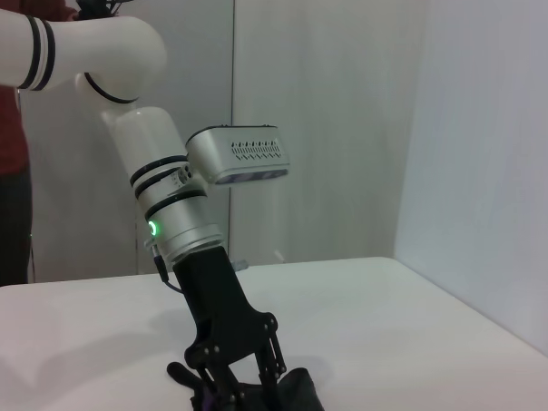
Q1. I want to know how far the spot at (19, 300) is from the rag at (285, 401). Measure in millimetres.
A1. About 371 mm

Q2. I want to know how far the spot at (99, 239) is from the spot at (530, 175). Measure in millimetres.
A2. About 1681 mm

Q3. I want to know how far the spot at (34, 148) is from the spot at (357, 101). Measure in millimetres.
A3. About 1177 mm

